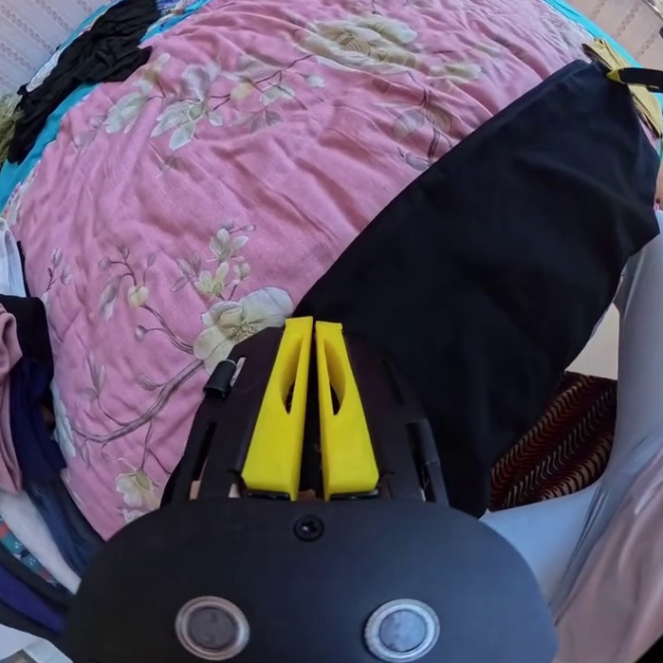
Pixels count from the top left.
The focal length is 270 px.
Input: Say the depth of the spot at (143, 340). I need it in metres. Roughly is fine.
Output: 0.23
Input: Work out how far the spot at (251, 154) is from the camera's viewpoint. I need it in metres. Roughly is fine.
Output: 0.24
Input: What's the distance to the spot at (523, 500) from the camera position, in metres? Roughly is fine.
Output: 0.35
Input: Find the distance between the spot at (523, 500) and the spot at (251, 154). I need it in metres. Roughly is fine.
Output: 0.65
